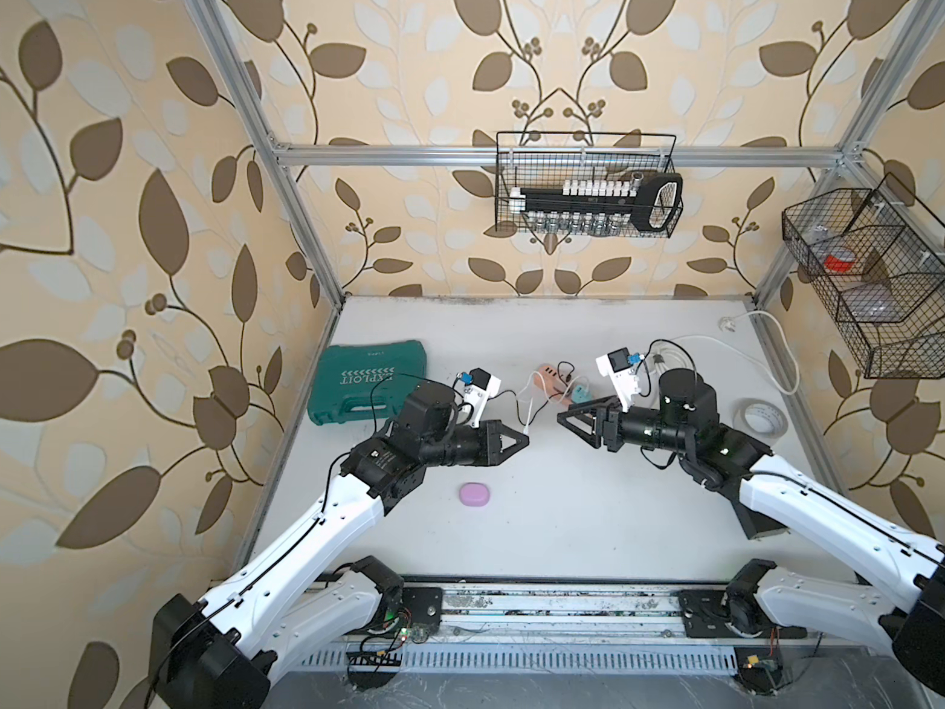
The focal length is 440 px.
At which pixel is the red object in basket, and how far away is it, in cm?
(834, 263), 81.7 cm
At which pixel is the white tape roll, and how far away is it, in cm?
(757, 417), 97.8 cm
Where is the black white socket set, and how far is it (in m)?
(649, 201), 0.839 m
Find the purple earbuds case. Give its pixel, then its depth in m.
(474, 495), 0.872 m
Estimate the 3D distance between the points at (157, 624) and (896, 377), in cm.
117.6
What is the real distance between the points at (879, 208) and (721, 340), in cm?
41.9
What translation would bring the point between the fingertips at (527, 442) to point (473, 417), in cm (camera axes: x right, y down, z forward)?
-8.1, -5.0, -5.8
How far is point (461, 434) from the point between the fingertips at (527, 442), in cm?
13.1
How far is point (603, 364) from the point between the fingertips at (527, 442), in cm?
18.2
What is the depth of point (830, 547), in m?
0.477
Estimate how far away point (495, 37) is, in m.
0.788
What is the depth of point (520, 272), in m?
1.201
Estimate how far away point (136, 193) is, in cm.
63.7
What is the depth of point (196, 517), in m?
0.758
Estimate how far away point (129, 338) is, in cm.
62.4
